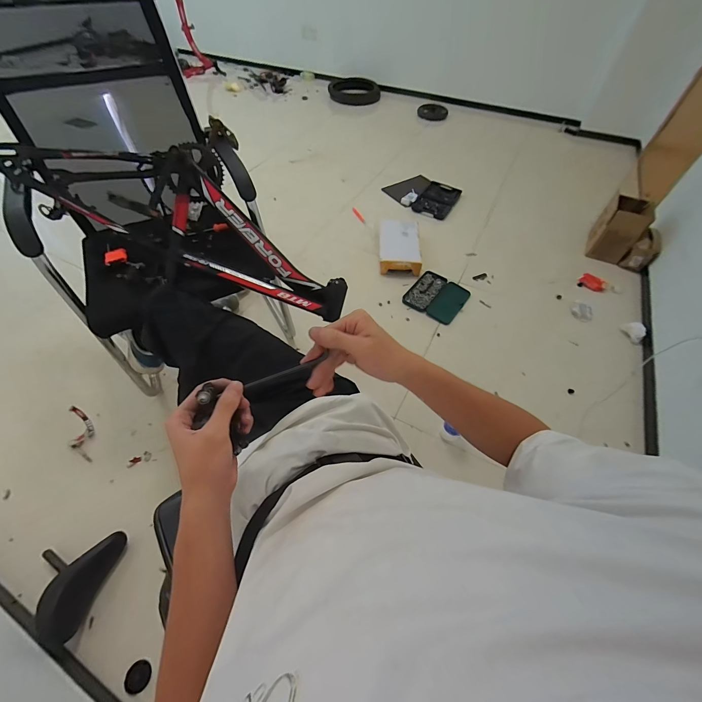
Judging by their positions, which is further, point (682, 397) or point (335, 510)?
point (682, 397)

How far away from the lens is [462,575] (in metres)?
0.21

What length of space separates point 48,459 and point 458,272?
176.0 centimetres

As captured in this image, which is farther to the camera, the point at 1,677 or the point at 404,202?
the point at 404,202

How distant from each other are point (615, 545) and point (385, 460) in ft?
0.71

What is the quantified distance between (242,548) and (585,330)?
154.8 centimetres

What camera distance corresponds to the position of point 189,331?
536 mm

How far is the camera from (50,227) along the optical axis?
35.06 inches

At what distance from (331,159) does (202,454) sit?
249.8 centimetres

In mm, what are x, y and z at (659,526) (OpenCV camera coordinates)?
(188, 107, 192)

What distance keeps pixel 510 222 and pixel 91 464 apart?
6.717 ft

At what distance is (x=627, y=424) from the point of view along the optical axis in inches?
44.07

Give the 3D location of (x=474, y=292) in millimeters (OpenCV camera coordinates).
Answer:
(576, -274, 1473)

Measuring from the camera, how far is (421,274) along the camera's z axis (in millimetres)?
1560

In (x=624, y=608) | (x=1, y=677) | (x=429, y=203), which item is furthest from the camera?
(x=429, y=203)

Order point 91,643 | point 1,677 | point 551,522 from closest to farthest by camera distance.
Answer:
point 551,522 < point 1,677 < point 91,643

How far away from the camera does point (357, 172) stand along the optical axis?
2149 mm

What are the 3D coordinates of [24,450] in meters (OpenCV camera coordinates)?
(-1.064, 0.323, 1.025)

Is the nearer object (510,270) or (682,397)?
(682,397)

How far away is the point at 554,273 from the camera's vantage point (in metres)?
1.50

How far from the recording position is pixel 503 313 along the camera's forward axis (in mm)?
1413

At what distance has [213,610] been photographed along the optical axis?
0.973 ft

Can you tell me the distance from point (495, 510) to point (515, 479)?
5.29 inches
